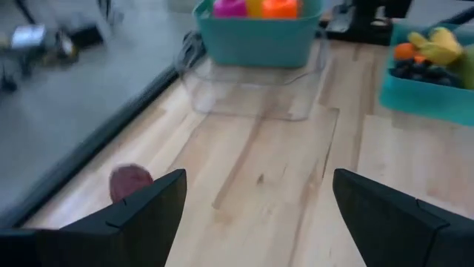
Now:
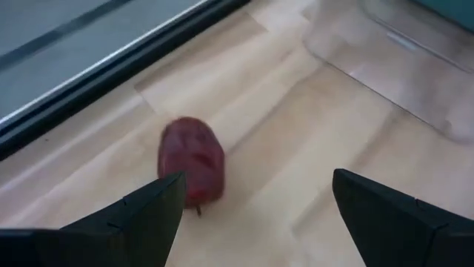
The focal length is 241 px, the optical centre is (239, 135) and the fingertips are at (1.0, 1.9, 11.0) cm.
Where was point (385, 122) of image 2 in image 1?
[254, 127]
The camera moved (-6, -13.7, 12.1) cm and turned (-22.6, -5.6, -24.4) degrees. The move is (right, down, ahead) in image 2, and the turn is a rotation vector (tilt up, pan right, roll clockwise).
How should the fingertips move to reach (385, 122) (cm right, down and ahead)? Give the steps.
In image 1: (254, 127)
Lens distortion: small
Corrected for the turn = (254, 127) rotated by (22.6, 5.6, 24.4) degrees = (304, 41)
Parallax in x = 304 − 385 = -81 px
Pixels from centre = 304 − 239 = 65 px
Depth = (focal length × move right − pixels from centre × move ahead) ÷ parallax = (241 × (-6) − 65 × 12.1) ÷ (-81) = (-1446 − 786.5) ÷ (-81) = -2232.5 ÷ (-81) = 27.6 cm
Right of the camera ≈ 16.9 cm
Down from the camera ≈ -1.6 cm
From the fingertips = (right, down, depth) − fingertips = (16.9, -1.6, 27.6) − (1.0, 1.9, 11.0) = (15.9, -3.5, 16.6) cm
Between the fingers? no
